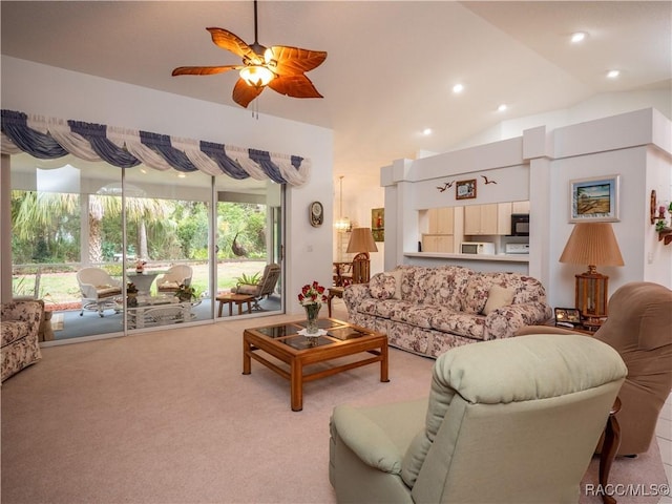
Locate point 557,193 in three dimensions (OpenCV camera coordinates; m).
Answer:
(2.48, -0.65, 4.22)

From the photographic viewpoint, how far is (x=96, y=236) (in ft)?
15.2

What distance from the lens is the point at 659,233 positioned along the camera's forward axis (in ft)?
12.9

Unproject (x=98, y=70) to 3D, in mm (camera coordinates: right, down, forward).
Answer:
(-2765, -2106, 4371)

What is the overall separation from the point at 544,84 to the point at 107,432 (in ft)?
21.5

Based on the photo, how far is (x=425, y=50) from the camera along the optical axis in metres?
4.45

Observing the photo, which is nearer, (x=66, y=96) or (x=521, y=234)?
(x=66, y=96)

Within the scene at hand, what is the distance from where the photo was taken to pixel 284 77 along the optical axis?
9.96 ft

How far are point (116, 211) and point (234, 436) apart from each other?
3634mm

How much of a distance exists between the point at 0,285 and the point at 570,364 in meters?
5.08

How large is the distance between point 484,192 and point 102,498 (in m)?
4.71

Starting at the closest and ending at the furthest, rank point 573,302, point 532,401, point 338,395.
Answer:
1. point 532,401
2. point 338,395
3. point 573,302

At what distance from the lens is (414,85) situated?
525 centimetres

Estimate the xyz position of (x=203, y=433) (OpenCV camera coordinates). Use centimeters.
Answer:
(-84, 114, 237)

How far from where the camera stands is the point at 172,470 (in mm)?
1990

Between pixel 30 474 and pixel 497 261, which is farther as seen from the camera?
pixel 497 261

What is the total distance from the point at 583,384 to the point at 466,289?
3250 mm

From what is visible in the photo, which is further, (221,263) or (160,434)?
(221,263)

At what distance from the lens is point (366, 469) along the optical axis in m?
1.39

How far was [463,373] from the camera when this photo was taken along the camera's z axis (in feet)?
3.09

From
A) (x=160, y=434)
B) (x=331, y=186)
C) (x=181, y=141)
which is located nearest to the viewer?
(x=160, y=434)

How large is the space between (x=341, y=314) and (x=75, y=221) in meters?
3.94

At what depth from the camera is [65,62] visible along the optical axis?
4.16 m
